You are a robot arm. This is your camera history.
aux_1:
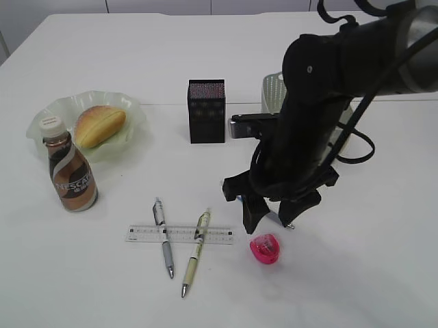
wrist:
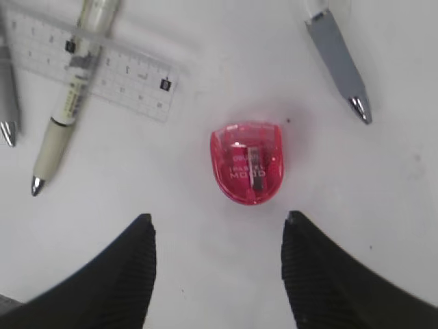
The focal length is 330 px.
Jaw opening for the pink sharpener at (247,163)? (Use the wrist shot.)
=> Best guess: 3.6 cm.
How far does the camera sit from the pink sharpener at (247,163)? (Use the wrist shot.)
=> Its depth is about 17.0 cm.
